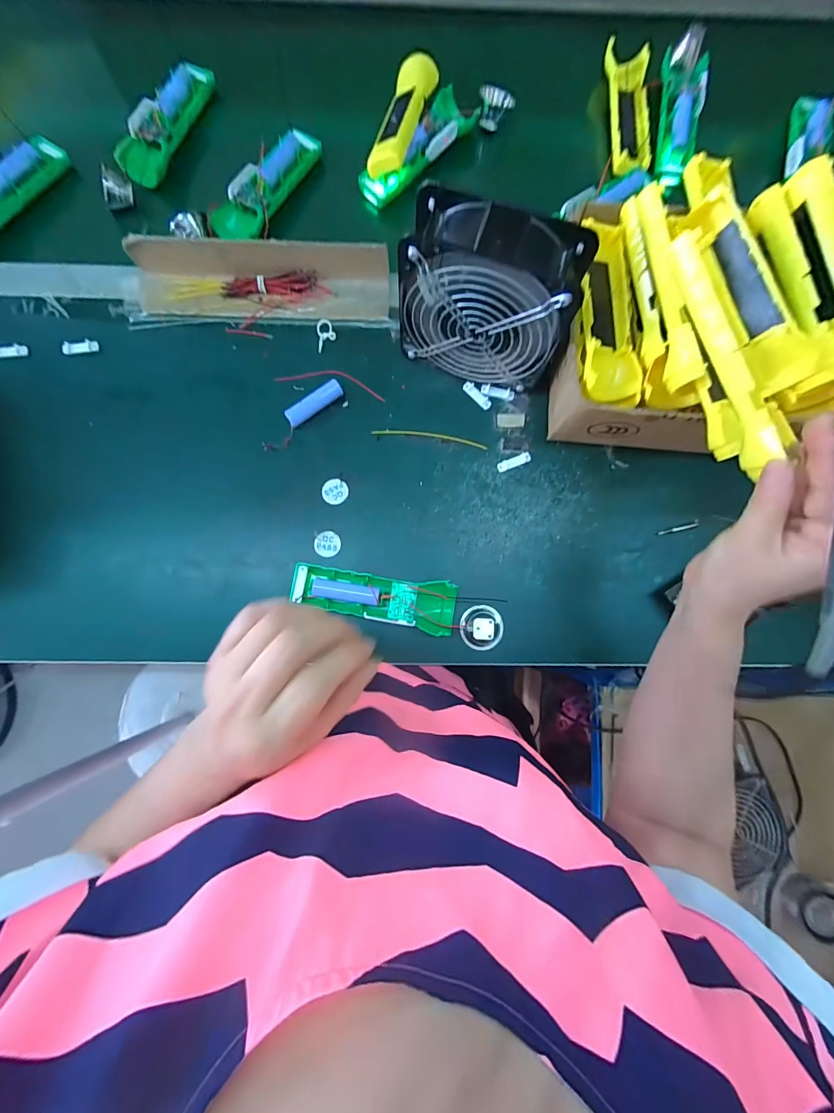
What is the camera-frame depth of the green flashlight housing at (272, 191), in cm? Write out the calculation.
Edges: (302, 131), (222, 239)
Actual size across the line of sight ~ 15.6 cm
Size in the image = sqrt((302 - 222)**2 + (239 - 131)**2) = 134 px
Focal length ~ 390 px
Depth = focal length * actual size / size in the image = 390 * 15.6 / 134 = 45.4 cm
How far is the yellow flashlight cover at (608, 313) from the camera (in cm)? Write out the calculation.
Edges: (592, 218), (613, 406)
Actual size across the line of sight ~ 17.3 cm
Size in the image = sqrt((613 - 592)**2 + (406 - 218)**2) = 189 px
Depth = focal length * actual size / size in the image = 390 * 17.3 / 189 = 35.7 cm
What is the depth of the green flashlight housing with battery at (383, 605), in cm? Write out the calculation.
Edges: (291, 588), (454, 611)
Actual size across the line of sight ~ 16.5 cm
Size in the image = sqrt((454 - 291)**2 + (611 - 588)**2) = 165 px
Depth = focal length * actual size / size in the image = 390 * 16.5 / 165 = 39.0 cm
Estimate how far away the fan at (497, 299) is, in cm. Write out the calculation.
Edges: (397, 251), (577, 310)
Actual size across the line of sight ~ 17.7 cm
Size in the image = sqrt((577 - 397)**2 + (310 - 251)**2) = 189 px
Depth = focal length * actual size / size in the image = 390 * 17.7 / 189 = 36.5 cm
